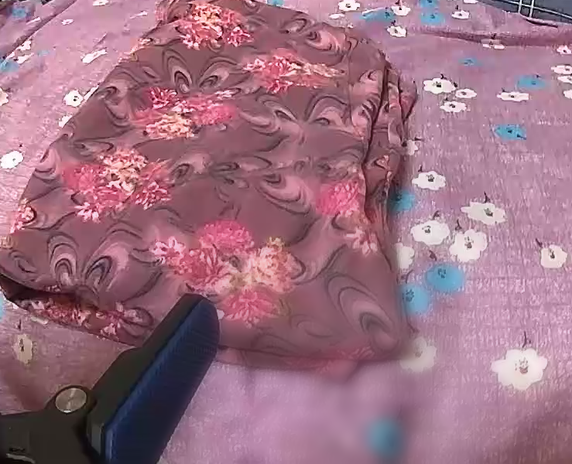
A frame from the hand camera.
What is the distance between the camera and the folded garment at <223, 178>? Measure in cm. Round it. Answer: 25 cm.
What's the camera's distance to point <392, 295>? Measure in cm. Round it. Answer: 22 cm.
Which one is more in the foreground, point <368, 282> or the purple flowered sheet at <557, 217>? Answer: Point <368, 282>.
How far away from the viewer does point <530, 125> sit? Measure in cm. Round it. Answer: 31 cm.
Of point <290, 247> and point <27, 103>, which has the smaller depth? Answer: Point <290, 247>.
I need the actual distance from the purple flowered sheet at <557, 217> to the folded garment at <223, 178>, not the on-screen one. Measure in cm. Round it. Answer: 20 cm.
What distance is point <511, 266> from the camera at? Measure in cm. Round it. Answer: 24 cm.
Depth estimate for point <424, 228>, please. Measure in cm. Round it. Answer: 26 cm.
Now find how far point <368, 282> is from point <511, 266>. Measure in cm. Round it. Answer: 9 cm.
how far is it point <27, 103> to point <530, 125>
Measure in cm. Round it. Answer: 44 cm.
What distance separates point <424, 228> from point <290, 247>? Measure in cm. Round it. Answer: 8 cm.
